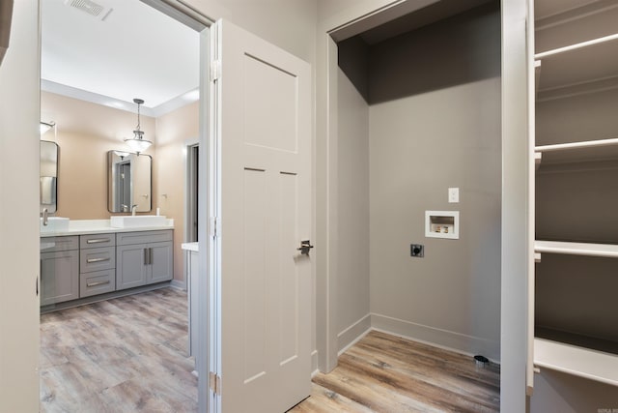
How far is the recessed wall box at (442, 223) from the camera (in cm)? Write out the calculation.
Edge pixels: (425, 225), (459, 225)
True span ≈ 29.3 cm
Span in pixels = 459 − 425 = 34 px
Focal length ≈ 290 px
Depth = focal length × true span ÷ span in pixels = 290 × 29.3 ÷ 34 = 249.9 cm
